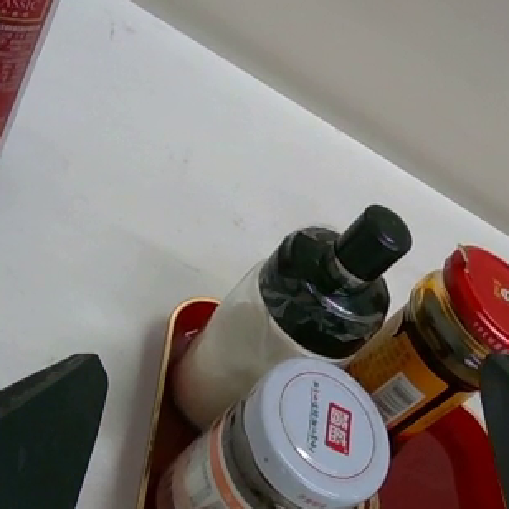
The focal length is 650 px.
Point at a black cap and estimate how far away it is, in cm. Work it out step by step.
Position in the image: (375, 242)
Opposite edges: (347, 269), (398, 218)
Span in pixels = sqrt((398 - 347)**2 + (269 - 218)**2) = 72 px
Real span ~ 3.0 cm
Depth = focal length * real span / span in pixels = 650 * 3.0 / 72 = 27.1 cm
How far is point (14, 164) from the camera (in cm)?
36.3
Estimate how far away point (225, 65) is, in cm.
57.7
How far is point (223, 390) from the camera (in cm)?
30.6
